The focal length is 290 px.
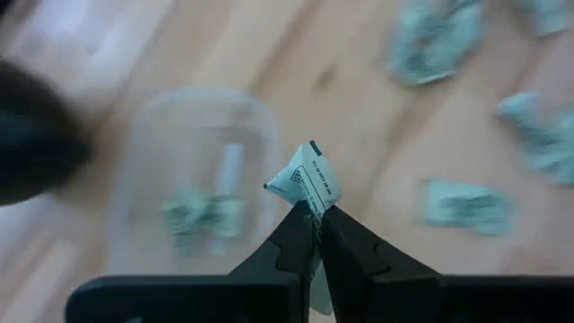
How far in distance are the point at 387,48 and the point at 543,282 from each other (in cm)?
21.6

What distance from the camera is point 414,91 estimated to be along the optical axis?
0.703 feet

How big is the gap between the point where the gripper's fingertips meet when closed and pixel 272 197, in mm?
107

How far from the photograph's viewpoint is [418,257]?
0.201m

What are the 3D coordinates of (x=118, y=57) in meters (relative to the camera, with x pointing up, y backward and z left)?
(0.089, -0.241, 0.143)

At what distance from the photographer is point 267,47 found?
22.9 centimetres

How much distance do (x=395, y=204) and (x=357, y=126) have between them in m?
0.063

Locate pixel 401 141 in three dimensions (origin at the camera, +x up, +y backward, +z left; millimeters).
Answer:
(17, -211, -81)

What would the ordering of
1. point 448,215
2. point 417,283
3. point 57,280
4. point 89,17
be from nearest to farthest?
point 417,283
point 448,215
point 57,280
point 89,17

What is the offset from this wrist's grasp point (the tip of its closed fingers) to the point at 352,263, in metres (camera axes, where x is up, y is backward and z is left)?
(-0.003, 0.044, -0.004)

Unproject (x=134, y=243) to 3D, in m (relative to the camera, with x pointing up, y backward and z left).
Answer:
(-0.060, -0.218, 0.117)

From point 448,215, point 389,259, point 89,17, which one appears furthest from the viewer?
point 89,17

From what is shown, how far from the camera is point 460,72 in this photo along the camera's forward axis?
8.38 inches

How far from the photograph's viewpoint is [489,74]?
211mm

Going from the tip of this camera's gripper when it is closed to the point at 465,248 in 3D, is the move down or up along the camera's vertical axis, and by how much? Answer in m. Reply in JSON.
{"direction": "down", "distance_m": 0.039}

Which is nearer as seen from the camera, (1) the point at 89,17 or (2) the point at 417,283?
(2) the point at 417,283

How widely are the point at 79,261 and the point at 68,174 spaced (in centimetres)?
6.8

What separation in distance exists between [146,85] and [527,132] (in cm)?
28.3

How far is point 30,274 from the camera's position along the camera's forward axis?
225 mm

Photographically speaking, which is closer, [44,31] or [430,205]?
[430,205]

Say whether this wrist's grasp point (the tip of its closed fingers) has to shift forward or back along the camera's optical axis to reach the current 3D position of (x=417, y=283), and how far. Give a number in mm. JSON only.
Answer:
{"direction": "back", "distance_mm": 70}

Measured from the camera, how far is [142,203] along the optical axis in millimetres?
223

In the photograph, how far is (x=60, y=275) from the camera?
223 millimetres

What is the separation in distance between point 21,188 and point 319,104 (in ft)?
0.673

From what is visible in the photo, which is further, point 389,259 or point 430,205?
point 430,205

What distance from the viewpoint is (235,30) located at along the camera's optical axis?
23.4 cm

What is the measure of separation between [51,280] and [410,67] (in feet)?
1.033
